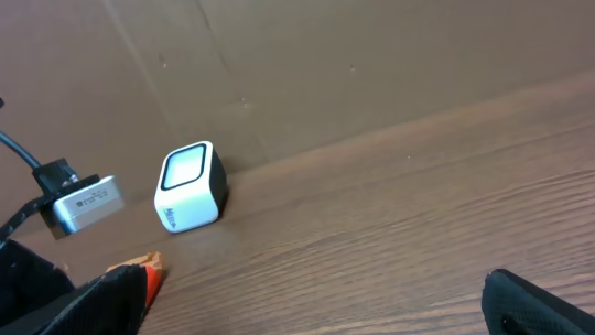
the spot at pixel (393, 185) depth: 45.9 centimeters
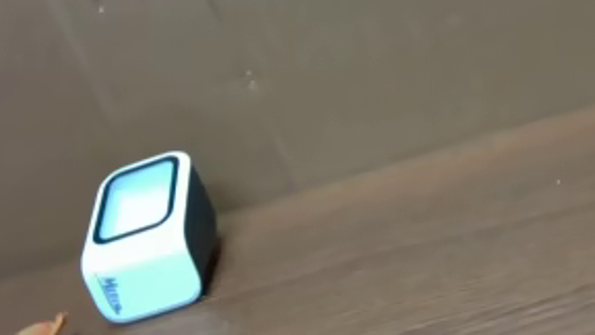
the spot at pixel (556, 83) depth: 58.6 centimeters
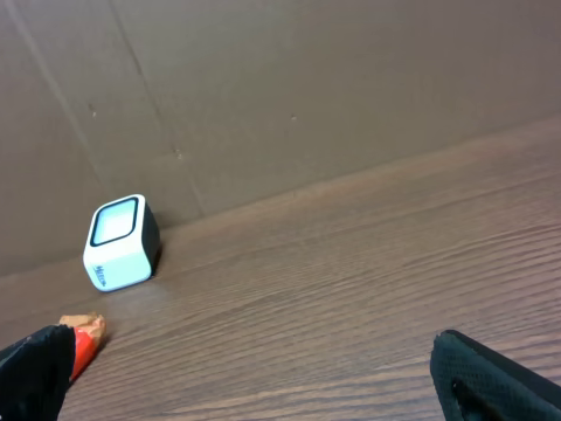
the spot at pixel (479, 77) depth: 57.2 centimeters
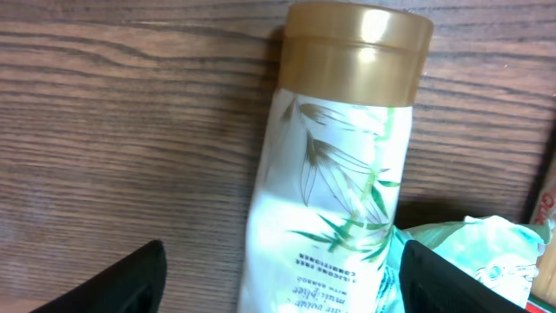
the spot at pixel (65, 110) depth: 14.0 centimeters
